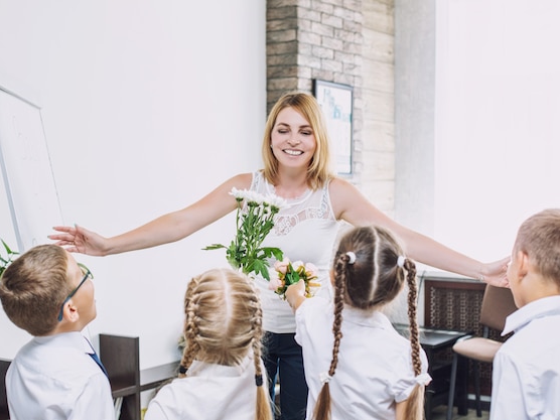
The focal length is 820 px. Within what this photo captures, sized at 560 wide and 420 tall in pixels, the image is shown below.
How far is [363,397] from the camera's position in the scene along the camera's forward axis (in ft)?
6.71

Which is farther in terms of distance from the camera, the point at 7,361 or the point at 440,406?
the point at 440,406

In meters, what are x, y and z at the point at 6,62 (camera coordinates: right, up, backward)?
(-1.17, 0.63, -3.47)

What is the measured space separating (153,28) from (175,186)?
847mm

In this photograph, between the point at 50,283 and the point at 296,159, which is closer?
the point at 50,283

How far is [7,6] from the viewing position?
3469mm

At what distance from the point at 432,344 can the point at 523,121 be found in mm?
1797

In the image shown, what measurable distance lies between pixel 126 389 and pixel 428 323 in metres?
2.57

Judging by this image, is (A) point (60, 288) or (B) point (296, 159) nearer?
(A) point (60, 288)

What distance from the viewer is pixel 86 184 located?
12.7 feet

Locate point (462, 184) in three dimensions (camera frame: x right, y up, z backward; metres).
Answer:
(1.32, 0.18, -5.91)

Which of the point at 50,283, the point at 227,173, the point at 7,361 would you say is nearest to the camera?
the point at 50,283

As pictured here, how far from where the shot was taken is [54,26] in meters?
3.70

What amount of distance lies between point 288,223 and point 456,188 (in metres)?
3.39

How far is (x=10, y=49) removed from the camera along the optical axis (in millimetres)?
3482

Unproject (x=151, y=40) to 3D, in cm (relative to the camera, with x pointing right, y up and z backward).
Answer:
(-67, 89, -427)

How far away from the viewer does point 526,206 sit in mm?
5655

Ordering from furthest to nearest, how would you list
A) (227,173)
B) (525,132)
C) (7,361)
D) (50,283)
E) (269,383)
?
1. (525,132)
2. (227,173)
3. (7,361)
4. (269,383)
5. (50,283)

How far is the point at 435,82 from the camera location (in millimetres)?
5958

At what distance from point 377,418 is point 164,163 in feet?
8.45

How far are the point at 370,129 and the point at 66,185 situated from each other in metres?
2.72

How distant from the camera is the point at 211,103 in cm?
467

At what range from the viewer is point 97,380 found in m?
1.88
